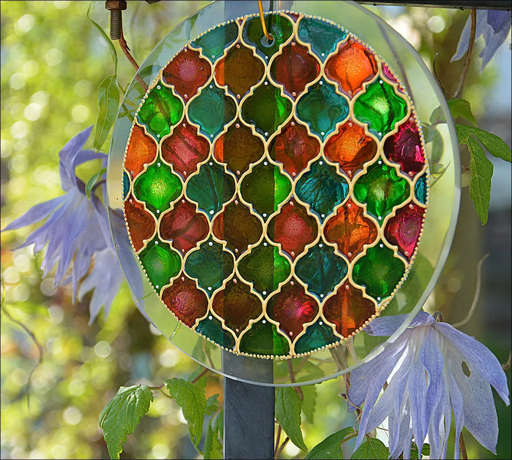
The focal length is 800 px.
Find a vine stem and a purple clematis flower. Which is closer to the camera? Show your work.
Vine stem: pixel (468, 55), depth ≈ 32.4 cm
Purple clematis flower: pixel (428, 387), depth ≈ 26.6 cm
Compare the depths: 26.6 < 32.4
Answer: purple clematis flower
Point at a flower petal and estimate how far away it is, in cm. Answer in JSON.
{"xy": [474, 399], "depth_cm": 27.2}
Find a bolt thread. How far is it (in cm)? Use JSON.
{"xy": [115, 24], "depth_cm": 28.9}
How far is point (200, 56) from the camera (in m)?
0.26
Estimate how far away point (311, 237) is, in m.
0.25
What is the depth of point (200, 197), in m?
0.26
